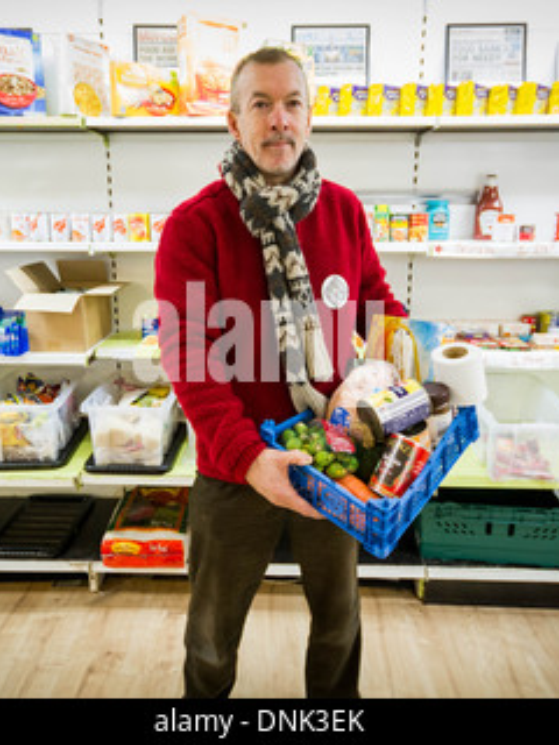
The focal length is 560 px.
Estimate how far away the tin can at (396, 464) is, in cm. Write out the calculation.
Edges: (423, 430), (391, 498)
True size ≈ 15.7 cm
Apparent size = √((423 - 391)² + (498 - 430)²) = 75 px
Distance = focal length × true size / apparent size = 560 × 15.7 / 75 = 117.2 cm
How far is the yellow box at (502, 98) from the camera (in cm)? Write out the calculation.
Edges: (500, 84), (500, 115)
True size ≈ 12.2 cm
Apparent size = 115 - 84 = 31 px
Distance = focal length × true size / apparent size = 560 × 12.2 / 31 = 220.4 cm
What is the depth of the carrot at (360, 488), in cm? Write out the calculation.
Edges: (344, 475), (375, 499)
True size ≈ 8.3 cm
Apparent size = √((375 - 344)² + (499 - 475)²) = 39 px
Distance = focal length × true size / apparent size = 560 × 8.3 / 39 = 119.2 cm
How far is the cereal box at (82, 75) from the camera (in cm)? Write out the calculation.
Edges: (85, 37), (84, 117)
True size ≈ 31.3 cm
Apparent size = √((85 - 84)² + (117 - 37)²) = 80 px
Distance = focal length × true size / apparent size = 560 × 31.3 / 80 = 219.1 cm
